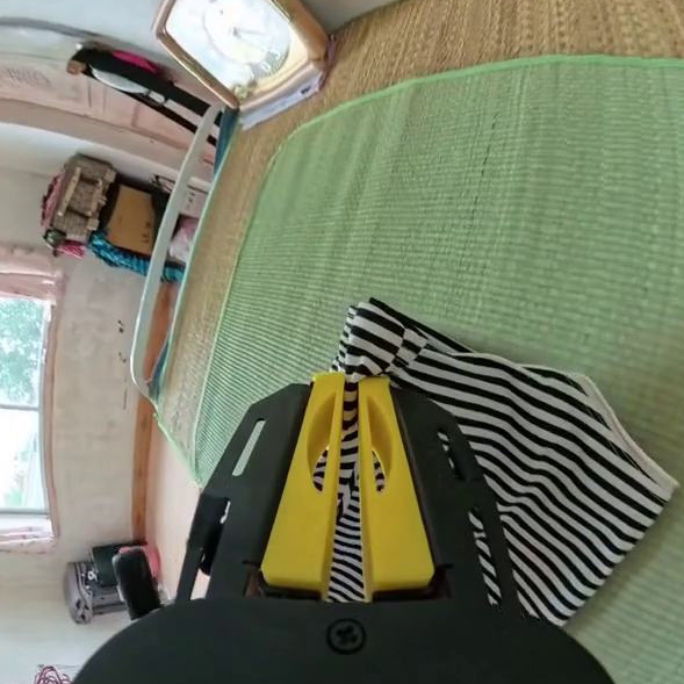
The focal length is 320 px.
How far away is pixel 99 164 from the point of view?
1.644 metres

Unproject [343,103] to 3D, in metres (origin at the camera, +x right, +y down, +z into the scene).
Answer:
(0.004, -0.465, 0.546)

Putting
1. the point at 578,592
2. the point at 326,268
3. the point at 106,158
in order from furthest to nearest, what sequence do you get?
1. the point at 106,158
2. the point at 326,268
3. the point at 578,592

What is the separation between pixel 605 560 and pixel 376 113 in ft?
2.119

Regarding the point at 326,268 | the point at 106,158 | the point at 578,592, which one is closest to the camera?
the point at 578,592

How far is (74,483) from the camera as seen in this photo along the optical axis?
105.92 inches

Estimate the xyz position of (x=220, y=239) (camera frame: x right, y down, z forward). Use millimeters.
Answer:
(-317, -275, 804)

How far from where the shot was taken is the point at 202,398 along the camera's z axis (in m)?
0.691

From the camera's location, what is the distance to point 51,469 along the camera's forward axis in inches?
97.55

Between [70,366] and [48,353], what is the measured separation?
25.6 centimetres

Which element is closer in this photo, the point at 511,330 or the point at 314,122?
the point at 511,330

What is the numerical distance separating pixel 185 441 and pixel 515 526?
0.738m

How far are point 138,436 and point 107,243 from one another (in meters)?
2.177

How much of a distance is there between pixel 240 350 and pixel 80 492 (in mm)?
3960

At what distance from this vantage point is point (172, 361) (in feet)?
2.899

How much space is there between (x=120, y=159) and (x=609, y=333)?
2550mm

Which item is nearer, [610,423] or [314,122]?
[610,423]

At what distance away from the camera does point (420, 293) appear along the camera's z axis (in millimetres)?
358

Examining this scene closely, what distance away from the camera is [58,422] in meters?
2.459

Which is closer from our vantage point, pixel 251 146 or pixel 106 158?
pixel 251 146

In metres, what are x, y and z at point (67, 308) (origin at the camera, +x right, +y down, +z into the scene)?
(-2.453, -0.391, 2.300)

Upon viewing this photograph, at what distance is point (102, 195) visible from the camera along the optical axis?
172.3cm

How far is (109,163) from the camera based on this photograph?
1716 millimetres
